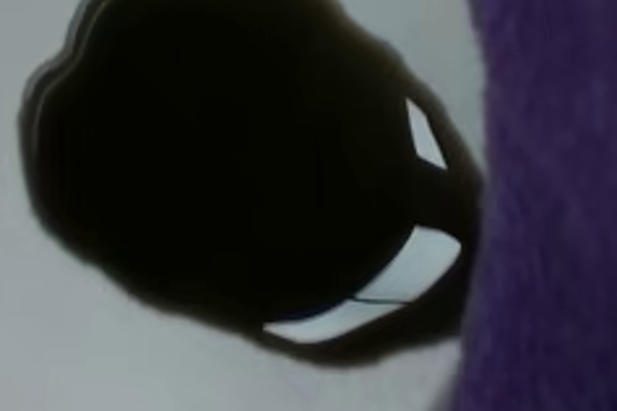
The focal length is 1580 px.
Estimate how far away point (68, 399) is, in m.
0.181
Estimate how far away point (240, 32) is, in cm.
17.5
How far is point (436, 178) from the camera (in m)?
0.172
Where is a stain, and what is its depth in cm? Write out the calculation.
Pixel: (219, 159)
Edge pixels: (172, 313), (361, 30)
Apparent size = √((361 - 172)² + (313 - 30)²) = 340 px
Real size ≈ 3.9 cm
Depth = focal length · real size / apparent size = 1580 · 3.9 / 340 = 18.1 cm
